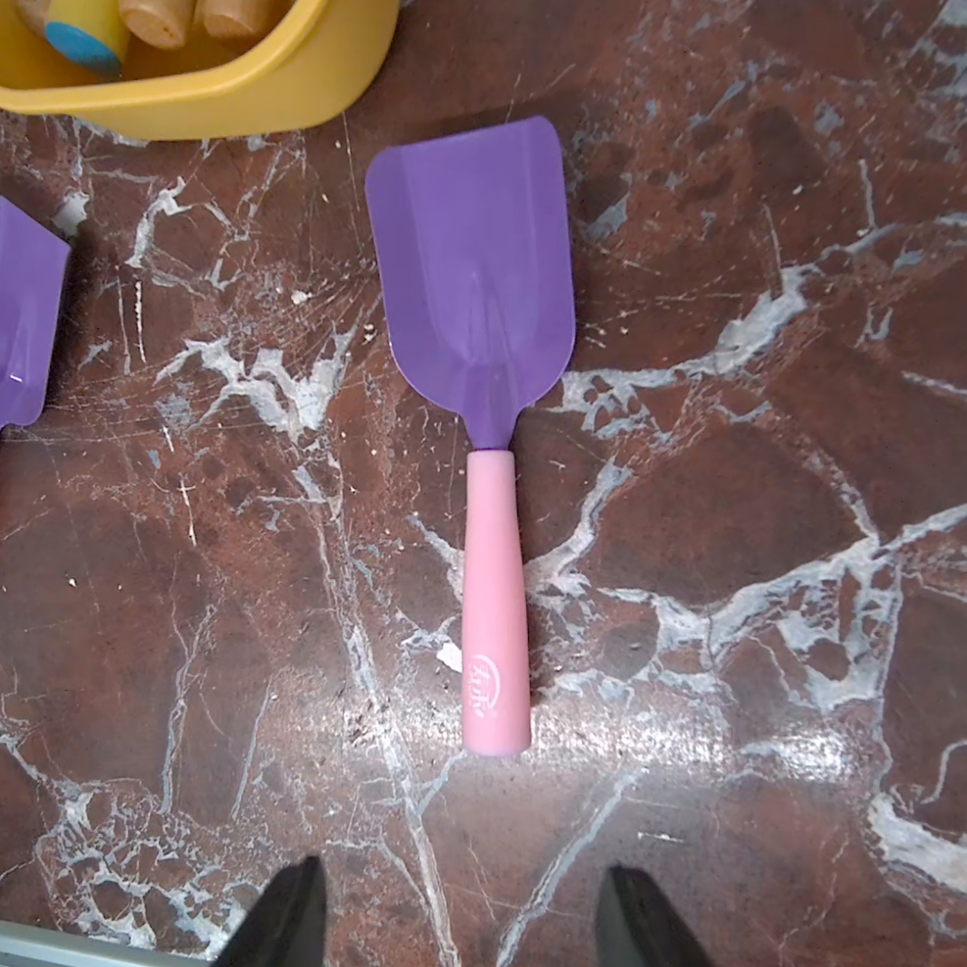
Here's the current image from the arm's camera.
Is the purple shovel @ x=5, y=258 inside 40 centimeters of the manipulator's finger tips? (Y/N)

Y.

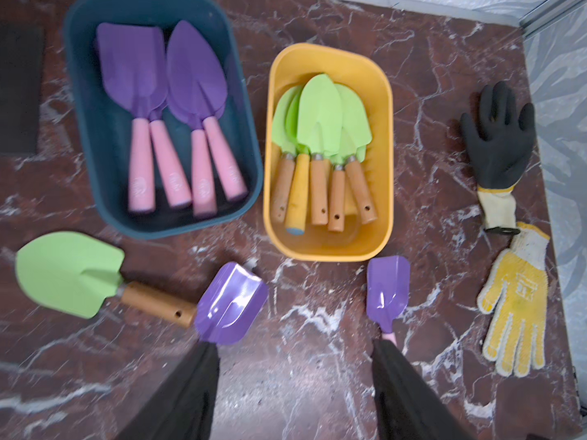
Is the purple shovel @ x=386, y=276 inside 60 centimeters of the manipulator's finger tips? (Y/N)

Y.

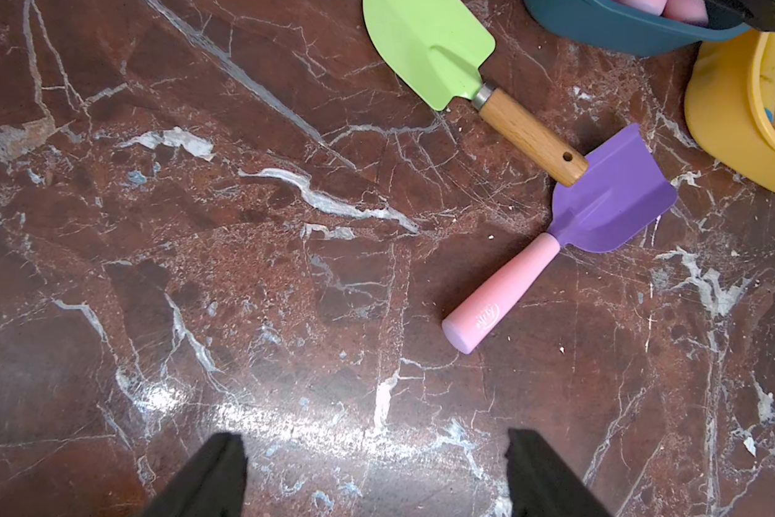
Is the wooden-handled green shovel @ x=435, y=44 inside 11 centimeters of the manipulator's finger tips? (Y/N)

N.

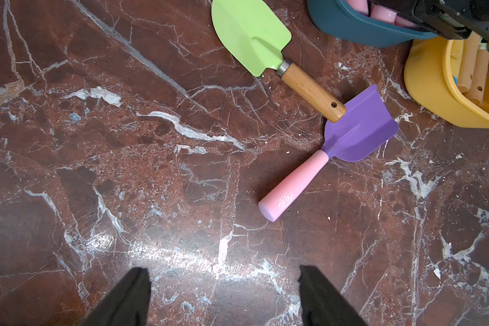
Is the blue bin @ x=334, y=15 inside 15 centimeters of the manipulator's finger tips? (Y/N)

N.

